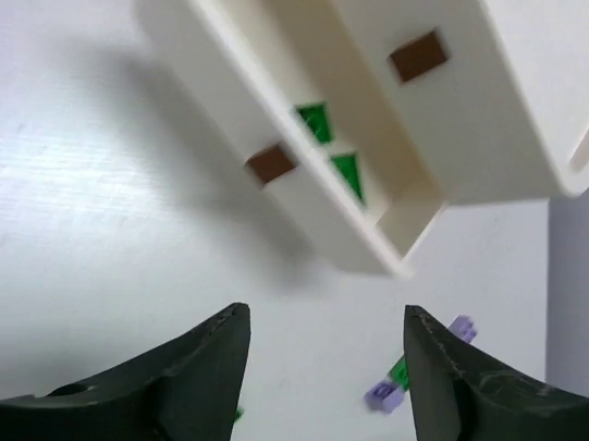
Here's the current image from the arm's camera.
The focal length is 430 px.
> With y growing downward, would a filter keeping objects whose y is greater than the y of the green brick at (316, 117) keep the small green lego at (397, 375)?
Yes
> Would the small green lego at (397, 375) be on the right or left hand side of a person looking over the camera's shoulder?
Right
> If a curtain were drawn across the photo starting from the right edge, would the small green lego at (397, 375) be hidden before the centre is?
Yes
